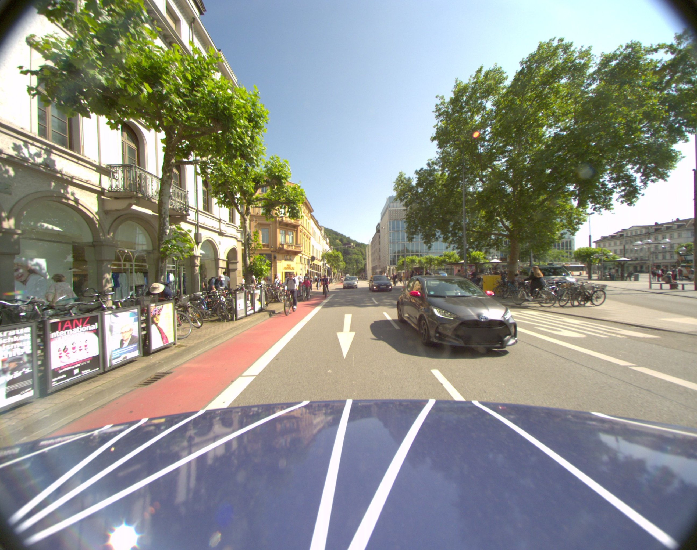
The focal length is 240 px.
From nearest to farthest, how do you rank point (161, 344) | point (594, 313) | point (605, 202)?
point (161, 344) < point (594, 313) < point (605, 202)

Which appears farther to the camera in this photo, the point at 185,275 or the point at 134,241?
the point at 185,275

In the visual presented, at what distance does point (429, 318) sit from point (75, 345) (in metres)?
5.97

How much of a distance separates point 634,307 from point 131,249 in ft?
73.5

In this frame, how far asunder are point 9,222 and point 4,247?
2.04 ft

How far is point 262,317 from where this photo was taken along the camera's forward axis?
9.60 m

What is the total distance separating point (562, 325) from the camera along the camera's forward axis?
25.6 ft

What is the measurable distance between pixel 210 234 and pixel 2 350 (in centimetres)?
1364

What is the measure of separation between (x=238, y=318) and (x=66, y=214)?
20.2 feet

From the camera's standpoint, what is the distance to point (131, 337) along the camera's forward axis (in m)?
4.28

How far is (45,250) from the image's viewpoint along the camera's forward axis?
7.96 meters

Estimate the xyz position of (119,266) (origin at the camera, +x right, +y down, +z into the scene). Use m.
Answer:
(-9.72, -0.49, 10.31)

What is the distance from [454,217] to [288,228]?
2483 centimetres

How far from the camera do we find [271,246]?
121 feet

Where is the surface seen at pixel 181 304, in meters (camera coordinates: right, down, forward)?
(-4.21, 0.66, 6.13)

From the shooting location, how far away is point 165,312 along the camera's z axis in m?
5.09

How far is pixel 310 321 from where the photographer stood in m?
9.01

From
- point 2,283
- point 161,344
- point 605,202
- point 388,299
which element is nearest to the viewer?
point 161,344

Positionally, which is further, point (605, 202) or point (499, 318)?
point (605, 202)

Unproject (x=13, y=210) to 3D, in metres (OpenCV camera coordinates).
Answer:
(-8.44, -1.68, 6.13)

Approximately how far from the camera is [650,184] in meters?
18.1

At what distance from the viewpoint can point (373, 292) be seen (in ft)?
69.4

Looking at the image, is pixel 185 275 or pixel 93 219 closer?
pixel 93 219
